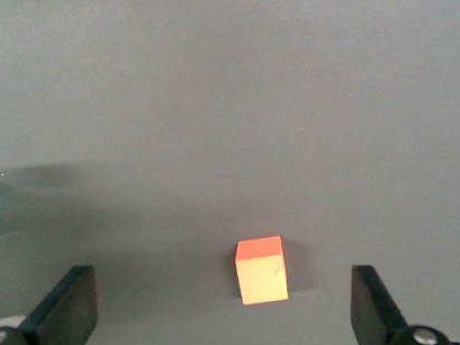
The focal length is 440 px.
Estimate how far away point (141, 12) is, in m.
0.58
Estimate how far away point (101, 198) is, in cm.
62.2
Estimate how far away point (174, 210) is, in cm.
61.8
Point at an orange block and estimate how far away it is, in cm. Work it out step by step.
Location: (259, 257)
Endpoints: (256, 240), (265, 301)
Apparent size = sqrt((265 - 256)^2 + (301 - 240)^2) = 62 px
Actual size: about 8.0 cm
Depth = focal length * actual size / apparent size = 440 * 8.0 / 62 = 56.8 cm
